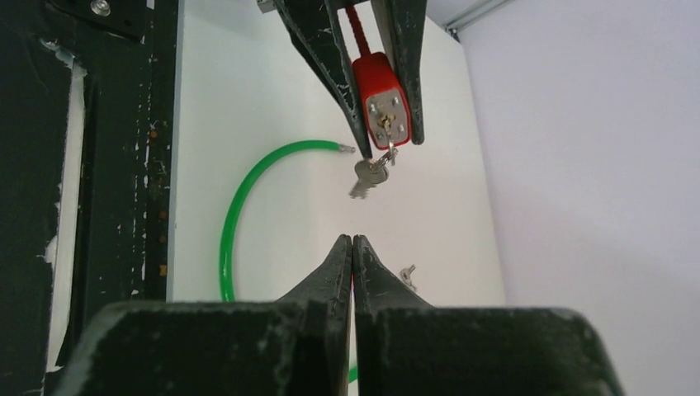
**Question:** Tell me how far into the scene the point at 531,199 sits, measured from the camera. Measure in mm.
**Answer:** 776 mm

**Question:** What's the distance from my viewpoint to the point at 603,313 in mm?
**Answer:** 665 mm

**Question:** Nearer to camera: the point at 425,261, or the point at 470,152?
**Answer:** The point at 425,261

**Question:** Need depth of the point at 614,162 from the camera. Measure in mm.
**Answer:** 676 mm

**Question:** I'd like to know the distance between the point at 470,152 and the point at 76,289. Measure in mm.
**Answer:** 743 mm

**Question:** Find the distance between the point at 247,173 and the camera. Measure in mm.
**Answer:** 387 mm

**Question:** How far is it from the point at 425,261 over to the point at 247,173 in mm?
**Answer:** 339 mm

